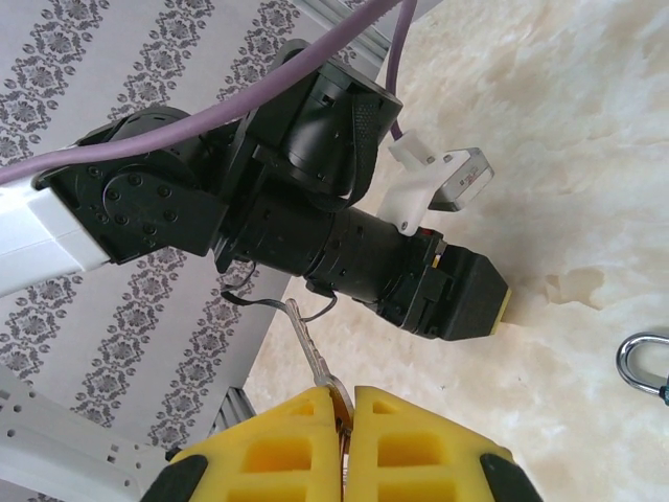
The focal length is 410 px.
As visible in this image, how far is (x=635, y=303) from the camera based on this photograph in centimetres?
23.2

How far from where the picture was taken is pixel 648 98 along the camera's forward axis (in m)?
0.276

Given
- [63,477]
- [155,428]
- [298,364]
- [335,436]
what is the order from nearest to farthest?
[335,436], [63,477], [298,364], [155,428]

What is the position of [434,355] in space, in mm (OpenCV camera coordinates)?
(85, 85, 352)

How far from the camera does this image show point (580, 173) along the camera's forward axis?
298 millimetres

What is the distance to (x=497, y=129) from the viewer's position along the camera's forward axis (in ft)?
1.317

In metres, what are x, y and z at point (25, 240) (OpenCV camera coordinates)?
(-0.157, -0.008, 0.207)

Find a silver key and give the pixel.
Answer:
(312,349)

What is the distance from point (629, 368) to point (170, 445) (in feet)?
2.460

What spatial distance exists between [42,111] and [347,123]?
642 mm

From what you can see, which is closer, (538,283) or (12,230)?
(12,230)

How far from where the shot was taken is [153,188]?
193mm

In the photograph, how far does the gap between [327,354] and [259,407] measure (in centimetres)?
18.7

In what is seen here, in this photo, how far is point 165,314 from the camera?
0.720m

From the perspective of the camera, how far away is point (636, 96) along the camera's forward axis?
28.4cm

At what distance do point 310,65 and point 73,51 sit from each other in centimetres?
66.8

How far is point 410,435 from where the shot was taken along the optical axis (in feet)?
0.233

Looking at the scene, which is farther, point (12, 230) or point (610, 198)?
point (610, 198)
